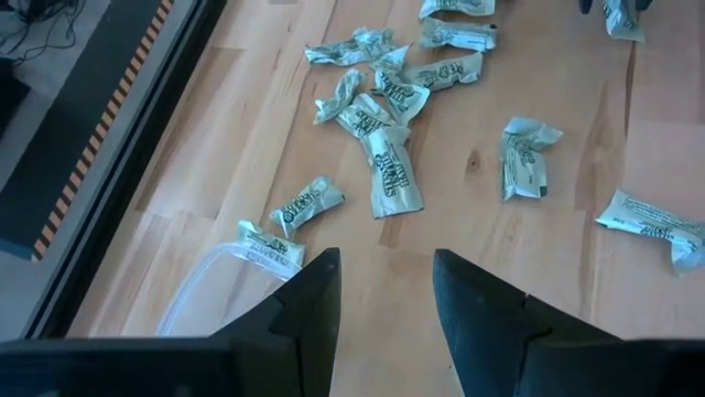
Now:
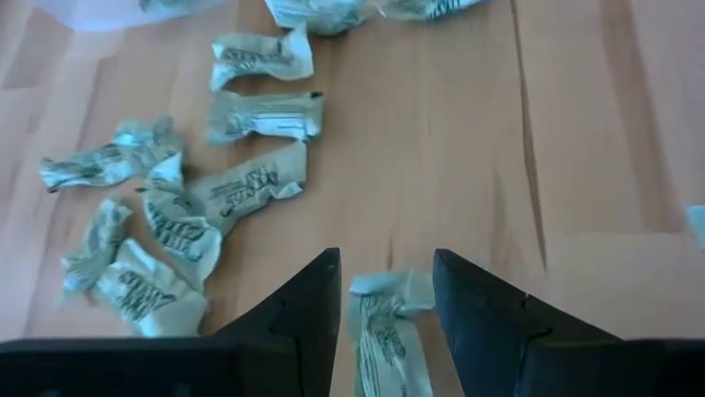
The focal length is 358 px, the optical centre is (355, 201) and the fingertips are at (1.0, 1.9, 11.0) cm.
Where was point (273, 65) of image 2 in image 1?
[467, 5]
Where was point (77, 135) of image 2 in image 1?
[322, 34]
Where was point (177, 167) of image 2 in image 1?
[403, 54]
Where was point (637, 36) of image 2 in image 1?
out of view
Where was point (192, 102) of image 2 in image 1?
[404, 23]
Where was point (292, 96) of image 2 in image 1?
[477, 25]
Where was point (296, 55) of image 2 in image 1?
[483, 1]
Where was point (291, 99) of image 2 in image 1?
[476, 26]
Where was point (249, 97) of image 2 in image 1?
[447, 22]
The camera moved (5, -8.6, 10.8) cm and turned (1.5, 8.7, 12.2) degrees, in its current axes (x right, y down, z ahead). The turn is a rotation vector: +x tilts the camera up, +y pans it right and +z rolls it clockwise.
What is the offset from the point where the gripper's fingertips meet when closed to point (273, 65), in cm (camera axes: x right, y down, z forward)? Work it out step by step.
Match in image 1: (467, 5)
Lens distortion: small
Corrected for the turn = (467, 5) rotated by (-1.5, -8.7, -12.2) degrees = (368, 9)
Shift in x = 368 - 273 = 95 px
Pixels from centre = 368 - 355 = 13 px
Depth = (focal length · move right - pixels from centre · move ahead) / shift = (358 · 5 - 13 · 10.8) / 95 = (1790 - 140.4) / 95 = 1649.6 / 95 = 17.4 cm
Right of the camera = (x - centre x) · depth / focal length = (273 - 355) · 17.4 / 358 = -4.0 cm
Down from the camera = (y - centre y) · depth / focal length = (65 - 201) · 17.4 / 358 = -6.6 cm
From the fingertips = (right, down, depth) - fingertips = (-4.0, -6.6, 17.4) - (1.0, 1.9, 11.0) = (-5.0, -8.5, 6.4) cm
Between the fingers? no
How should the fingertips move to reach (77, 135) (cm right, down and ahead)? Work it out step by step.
Match in image 1: (322, 34)
Lens distortion: small
Corrected for the turn = (322, 34) rotated by (-1.5, -8.7, -12.2) degrees = (232, 57)
Shift in x = 232 - 77 = 155 px
Pixels from centre = 232 - 355 = -123 px
Depth = (focal length · move right - pixels from centre · move ahead) / shift = (358 · 5 - (-123) · 10.8) / 155 = (1790 - (-1328.4)) / 155 = 3118.4 / 155 = 20.1 cm
Right of the camera ≈ -15.8 cm
Down from the camera ≈ -3.8 cm
From the fingertips = (right, down, depth) - fingertips = (-15.8, -3.8, 20.1) - (1.0, 1.9, 11.0) = (-16.8, -5.7, 9.1) cm
Between the fingers? no
